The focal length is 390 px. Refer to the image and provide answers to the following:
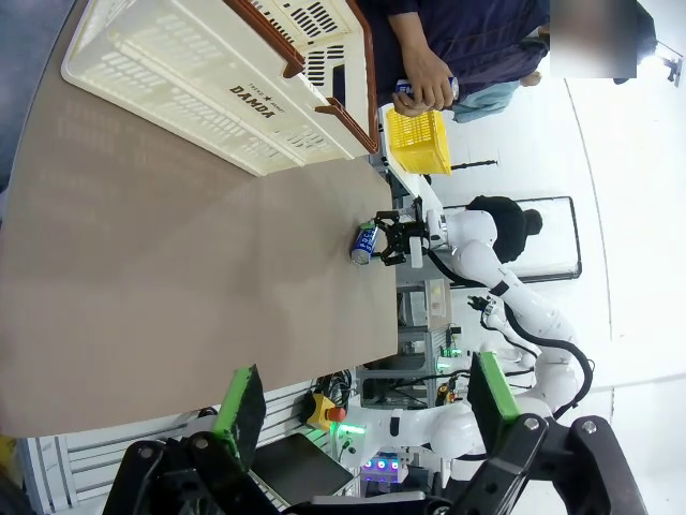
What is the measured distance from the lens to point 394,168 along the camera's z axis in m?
1.521

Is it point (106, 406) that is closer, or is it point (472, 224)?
point (106, 406)

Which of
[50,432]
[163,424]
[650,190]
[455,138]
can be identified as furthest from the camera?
[455,138]

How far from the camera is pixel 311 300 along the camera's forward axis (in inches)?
30.00

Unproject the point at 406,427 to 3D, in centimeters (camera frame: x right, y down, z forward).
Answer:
(17.6, 46.7, 103.6)

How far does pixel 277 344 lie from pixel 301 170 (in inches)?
13.82

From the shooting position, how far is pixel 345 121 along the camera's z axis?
444mm

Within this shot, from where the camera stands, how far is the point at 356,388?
1253 mm

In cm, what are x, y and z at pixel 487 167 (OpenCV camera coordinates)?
(186.4, -126.8, 476.6)

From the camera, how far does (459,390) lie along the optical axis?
3.133 m

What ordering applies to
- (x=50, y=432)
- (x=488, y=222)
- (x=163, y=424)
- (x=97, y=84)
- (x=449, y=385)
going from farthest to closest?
1. (x=449, y=385)
2. (x=488, y=222)
3. (x=163, y=424)
4. (x=97, y=84)
5. (x=50, y=432)

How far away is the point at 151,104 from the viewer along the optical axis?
1.212 feet

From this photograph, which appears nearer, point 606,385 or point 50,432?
point 50,432

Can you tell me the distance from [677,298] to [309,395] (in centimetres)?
482.6

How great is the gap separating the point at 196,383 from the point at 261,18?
415 millimetres

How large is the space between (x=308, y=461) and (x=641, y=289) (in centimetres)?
467.4

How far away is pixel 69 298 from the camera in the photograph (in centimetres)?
30.2

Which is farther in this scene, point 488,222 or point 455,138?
point 455,138

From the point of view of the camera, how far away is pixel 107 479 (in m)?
0.419

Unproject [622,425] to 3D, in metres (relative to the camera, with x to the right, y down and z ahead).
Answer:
(3.384, 1.966, 3.583)

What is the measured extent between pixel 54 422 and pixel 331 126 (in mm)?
445

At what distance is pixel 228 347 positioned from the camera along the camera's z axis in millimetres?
522

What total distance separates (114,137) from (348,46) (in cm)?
40.8
